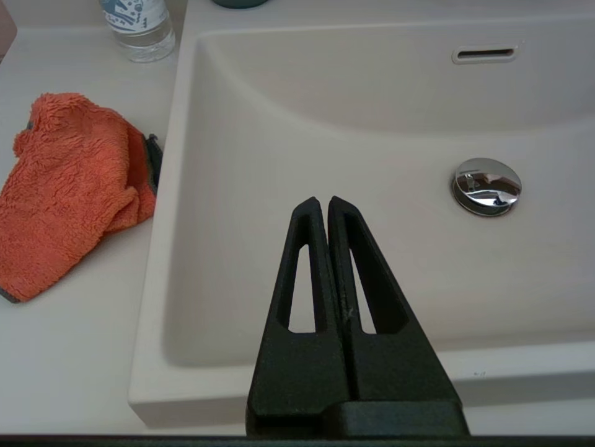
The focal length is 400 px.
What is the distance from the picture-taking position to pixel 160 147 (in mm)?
383

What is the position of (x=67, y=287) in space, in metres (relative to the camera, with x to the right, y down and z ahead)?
(-0.176, 0.049, 0.305)

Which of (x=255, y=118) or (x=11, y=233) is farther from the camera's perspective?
(x=255, y=118)

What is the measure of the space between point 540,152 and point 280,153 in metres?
0.29

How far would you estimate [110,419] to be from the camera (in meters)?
0.25

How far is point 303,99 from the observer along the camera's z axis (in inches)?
17.47

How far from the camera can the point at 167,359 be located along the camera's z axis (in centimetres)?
21.8

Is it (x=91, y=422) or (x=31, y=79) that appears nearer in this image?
(x=91, y=422)

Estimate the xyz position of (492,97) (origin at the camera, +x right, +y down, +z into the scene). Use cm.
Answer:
(21.9, -14.1, 45.8)

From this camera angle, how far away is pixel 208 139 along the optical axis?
350 mm

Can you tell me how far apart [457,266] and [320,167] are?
0.17 metres

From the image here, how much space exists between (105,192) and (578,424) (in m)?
0.35

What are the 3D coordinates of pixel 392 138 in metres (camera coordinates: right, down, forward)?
(0.110, -0.098, 0.475)

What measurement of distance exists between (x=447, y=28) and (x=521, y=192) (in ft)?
0.60

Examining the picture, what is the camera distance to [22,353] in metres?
0.28

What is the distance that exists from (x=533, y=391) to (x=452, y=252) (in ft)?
0.56

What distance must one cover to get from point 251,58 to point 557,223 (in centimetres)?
34.5

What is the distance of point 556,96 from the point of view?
1.498 feet

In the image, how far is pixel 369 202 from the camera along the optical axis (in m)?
0.41

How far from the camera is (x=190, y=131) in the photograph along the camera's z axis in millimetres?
321

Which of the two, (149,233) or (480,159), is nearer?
(149,233)
